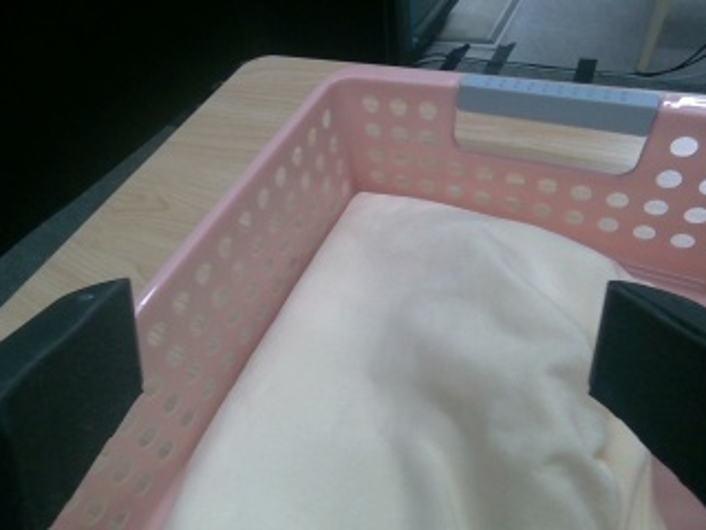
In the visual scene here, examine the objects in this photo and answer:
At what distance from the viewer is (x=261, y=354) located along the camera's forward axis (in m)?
0.225

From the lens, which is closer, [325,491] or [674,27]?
[325,491]

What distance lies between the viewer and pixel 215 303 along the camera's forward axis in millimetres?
198

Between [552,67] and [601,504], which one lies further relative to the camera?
[552,67]

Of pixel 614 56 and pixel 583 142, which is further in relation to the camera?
pixel 614 56

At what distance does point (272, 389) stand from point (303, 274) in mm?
61

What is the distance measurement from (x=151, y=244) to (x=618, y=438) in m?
0.270

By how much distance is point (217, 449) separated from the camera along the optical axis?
0.203 meters

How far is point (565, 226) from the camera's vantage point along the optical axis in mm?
240

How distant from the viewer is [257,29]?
1296 millimetres

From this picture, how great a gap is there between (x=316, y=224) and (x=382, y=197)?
4.0cm

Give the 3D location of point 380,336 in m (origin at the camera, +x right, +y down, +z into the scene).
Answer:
(0.012, 0.031, 0.210)

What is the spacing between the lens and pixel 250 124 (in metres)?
0.371

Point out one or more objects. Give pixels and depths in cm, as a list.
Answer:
- cream cloth (429, 365): 17.8 cm

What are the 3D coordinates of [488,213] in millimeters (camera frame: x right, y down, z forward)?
(71, -27, 256)

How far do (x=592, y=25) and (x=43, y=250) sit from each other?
1.761 m

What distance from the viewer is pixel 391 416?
0.187 meters

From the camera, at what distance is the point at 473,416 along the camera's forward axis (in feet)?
0.505
